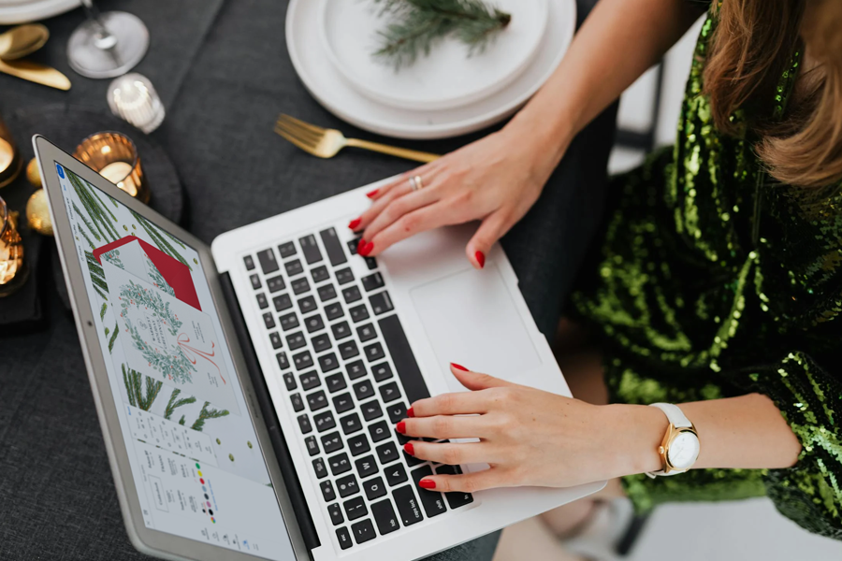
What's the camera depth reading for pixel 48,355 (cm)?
86.8 centimetres
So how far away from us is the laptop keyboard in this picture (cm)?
85.7 centimetres
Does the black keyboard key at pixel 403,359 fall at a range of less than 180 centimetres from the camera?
yep
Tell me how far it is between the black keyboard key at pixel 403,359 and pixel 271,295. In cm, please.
13.3 centimetres
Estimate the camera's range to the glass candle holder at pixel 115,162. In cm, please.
89.3 centimetres
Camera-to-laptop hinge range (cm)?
84.6 centimetres
